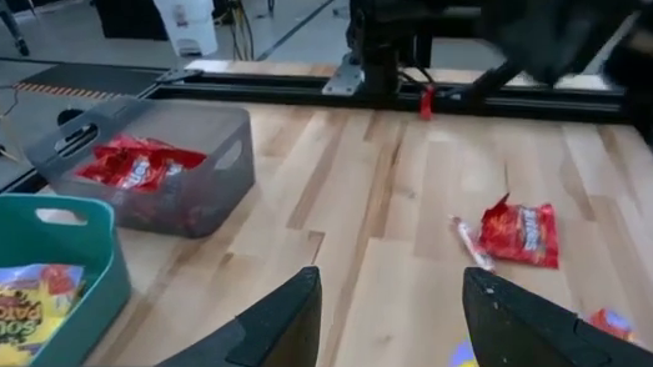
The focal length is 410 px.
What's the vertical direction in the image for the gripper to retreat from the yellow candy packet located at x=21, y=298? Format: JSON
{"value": "up"}
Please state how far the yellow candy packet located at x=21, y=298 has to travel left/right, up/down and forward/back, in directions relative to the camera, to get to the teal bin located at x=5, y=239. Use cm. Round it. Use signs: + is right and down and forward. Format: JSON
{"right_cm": -5, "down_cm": -4, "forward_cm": 5}
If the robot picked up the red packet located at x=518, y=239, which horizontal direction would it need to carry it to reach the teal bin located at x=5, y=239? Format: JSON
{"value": "left"}
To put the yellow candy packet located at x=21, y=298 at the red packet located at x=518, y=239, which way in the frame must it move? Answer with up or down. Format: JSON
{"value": "up"}
